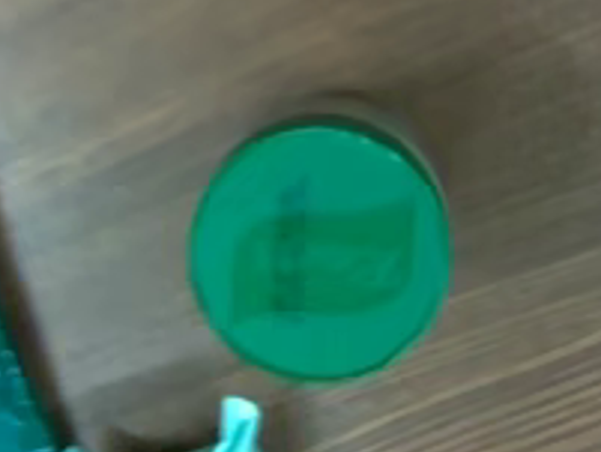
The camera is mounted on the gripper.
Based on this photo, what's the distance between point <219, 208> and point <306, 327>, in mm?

37 millimetres.

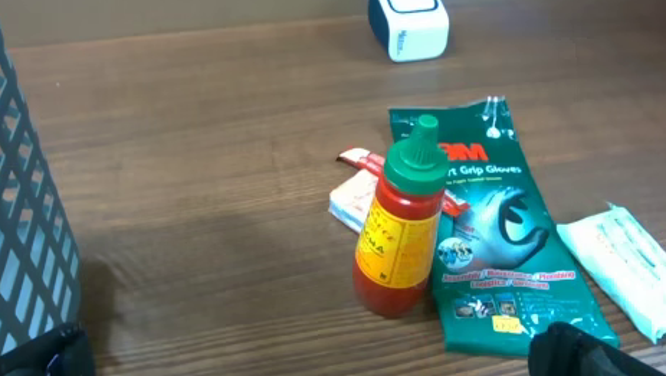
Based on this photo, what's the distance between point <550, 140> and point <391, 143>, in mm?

188 millimetres.

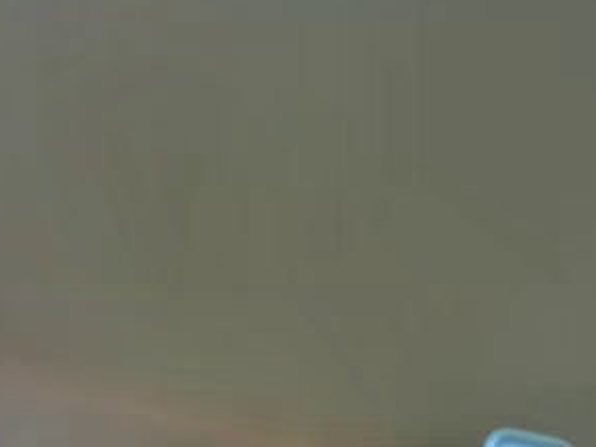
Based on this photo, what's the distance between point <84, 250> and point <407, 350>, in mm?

289 millimetres.

